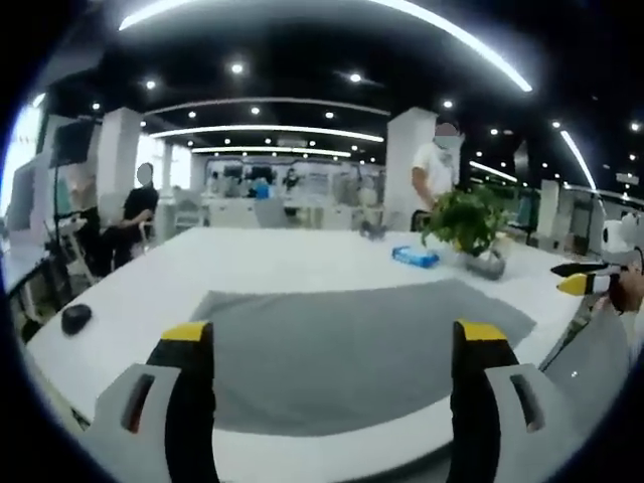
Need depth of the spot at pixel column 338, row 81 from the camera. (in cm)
289.4
